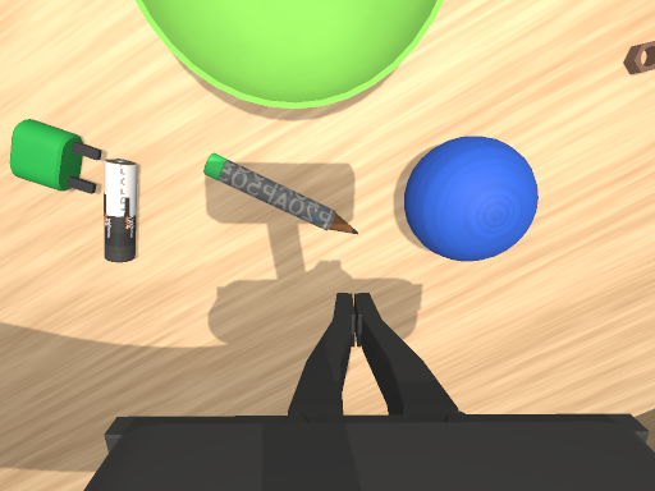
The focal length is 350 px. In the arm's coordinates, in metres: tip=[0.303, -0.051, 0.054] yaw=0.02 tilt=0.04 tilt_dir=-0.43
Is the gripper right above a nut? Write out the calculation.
Nut: at (635, 58)
Spot straight below the gripper: (337, 230)
Offset right in the picture ≈ 0.177 m
Offset up in the picture ≈ 0.108 m
Picture right, in the arm's axes = (cos(yaw), sin(yaw)) = (cos(0.02), sin(0.02)) = (1.000, 0.020)
Picture up, in the arm's axes = (-sin(yaw), cos(yaw)) = (-0.020, 1.000)
Move = offset right × picture right + offset up × picture up = 0.177 × (1.000, 0.020) + 0.108 × (-0.020, 1.000) = (0.175, 0.112) m
Goal = tip + move = (0.303, -0.051) + (0.175, 0.112) = (0.478, 0.061) m
Length of the move = √(0.175² + 0.112²) = 0.208 m
Lined up (within 0.02 m)? 0.208 ≥ 0.02, so no
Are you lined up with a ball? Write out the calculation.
Ball: at (471, 198)
Spot straight below the gripper: (337, 230)
Offset right in the picture ≈ 0.062 m
Offset up in the picture ≈ 0.037 m
Picture right, in the arm's axes = (cos(yaw), sin(yaw)) = (cos(0.02), sin(0.02)) = (1.000, 0.020)
Picture up, in the arm's axes = (-sin(yaw), cos(yaw)) = (-0.020, 1.000)
Move = offset right × picture right + offset up × picture up = 0.062 × (1.000, 0.020) + 0.037 × (-0.020, 1.000) = (0.061, 0.038) m
Goal = tip + move = (0.303, -0.051) + (0.061, 0.038) = (0.364, -0.013) m
Length of the move = √(0.061² + 0.038²) = 0.072 m
Lined up (within 0.02 m)? 0.072 ≥ 0.02, so no
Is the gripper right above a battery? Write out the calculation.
Battery: at (119, 210)
Spot straight below the gripper: (337, 230)
Offset right in the picture ≈ -0.138 m
Offset up in the picture ≈ 0.021 m
Picture right, in the arm's axes = (cos(yaw), sin(yaw)) = (cos(0.02), sin(0.02)) = (1.000, 0.020)
Picture up, in the arm's axes = (-sin(yaw), cos(yaw)) = (-0.020, 1.000)
Move = offset right × picture right + offset up × picture up = -0.138 × (1.000, 0.020) + 0.021 × (-0.020, 1.000) = (-0.138, 0.018) m
Goal = tip + move = (0.303, -0.051) + (-0.138, 0.018) = (0.165, -0.033) m
Length of the move = √((-0.138)² + 0.018²) = 0.139 m
Lined up (within 0.02 m)? 0.139 ≥ 0.02, so no
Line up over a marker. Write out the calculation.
Marker: at (274, 194)
Spot straight below the gripper: (337, 230)
Offset right in the picture ≈ -0.041 m
Offset up in the picture ≈ 0.029 m
Picture right, in the arm's axes = (cos(yaw), sin(yaw)) = (cos(0.02), sin(0.02)) = (1.000, 0.020)
Picture up, in the arm's axes = (-sin(yaw), cos(yaw)) = (-0.020, 1.000)
Move = offset right × picture right + offset up × picture up = -0.041 × (1.000, 0.020) + 0.029 × (-0.020, 1.000) = (-0.042, 0.028) m
Goal = tip + move = (0.303, -0.051) + (-0.042, 0.028) = (0.261, -0.023) m
Length of the move = √((-0.042)² + 0.028²) = 0.050 m
Lined up already (within 0.02 m)? 0.050 ≥ 0.02, so no
